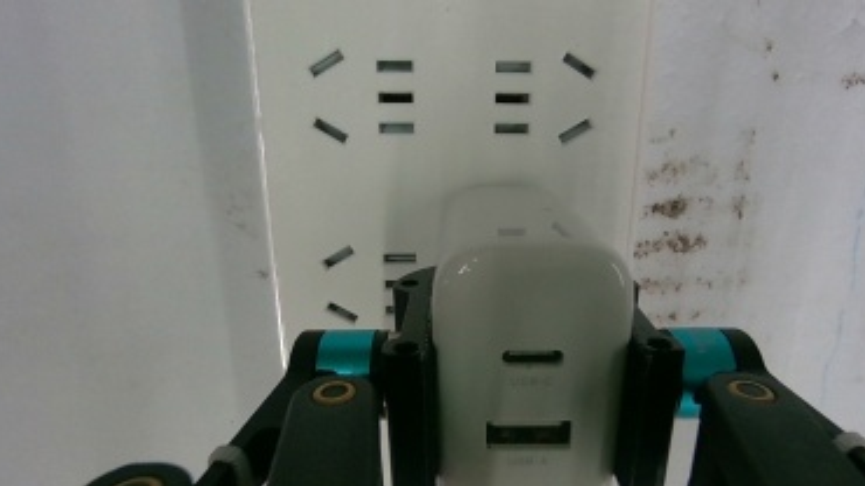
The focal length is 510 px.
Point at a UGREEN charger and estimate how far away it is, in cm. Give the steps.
Pixel: (531, 300)
Edges: (438, 356), (623, 356)
Size in the image = 623 − 438 = 185 px
Physical size ≈ 2.9 cm
Distance from the camera = focal length × physical size / size in the image = 510 × 2.9 / 185 = 8.0 cm
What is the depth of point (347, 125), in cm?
11.0
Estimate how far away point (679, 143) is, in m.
0.14
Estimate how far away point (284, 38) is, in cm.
10.4
